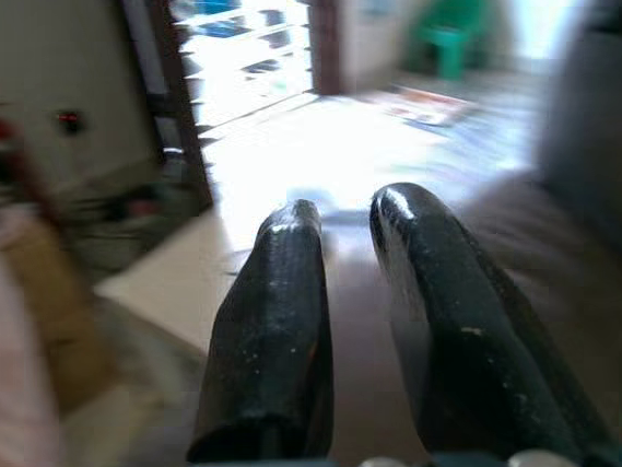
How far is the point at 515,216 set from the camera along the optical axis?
0.503 m

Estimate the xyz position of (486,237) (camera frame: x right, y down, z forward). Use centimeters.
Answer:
(18.7, 0.4, 47.2)

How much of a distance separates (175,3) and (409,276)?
888mm

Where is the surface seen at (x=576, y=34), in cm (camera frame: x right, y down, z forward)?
(30.3, -22.7, 50.3)

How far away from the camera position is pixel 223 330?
2.45 inches

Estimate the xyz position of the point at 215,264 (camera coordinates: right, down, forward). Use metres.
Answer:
(-0.177, 0.055, 0.818)

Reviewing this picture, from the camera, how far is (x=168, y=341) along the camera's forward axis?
726 mm

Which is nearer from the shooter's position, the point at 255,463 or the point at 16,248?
the point at 255,463

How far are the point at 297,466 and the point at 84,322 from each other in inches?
39.18

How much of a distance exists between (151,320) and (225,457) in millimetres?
731

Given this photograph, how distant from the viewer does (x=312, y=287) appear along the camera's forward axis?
64 millimetres

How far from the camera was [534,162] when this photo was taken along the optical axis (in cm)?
54.8

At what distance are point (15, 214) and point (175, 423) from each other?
720mm

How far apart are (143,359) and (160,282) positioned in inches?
6.85

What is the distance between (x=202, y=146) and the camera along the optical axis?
0.911m

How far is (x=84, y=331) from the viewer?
3.025 ft

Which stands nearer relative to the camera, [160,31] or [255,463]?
[255,463]

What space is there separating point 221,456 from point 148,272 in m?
0.809

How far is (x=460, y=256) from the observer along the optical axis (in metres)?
0.066

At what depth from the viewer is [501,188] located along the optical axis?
0.559 metres
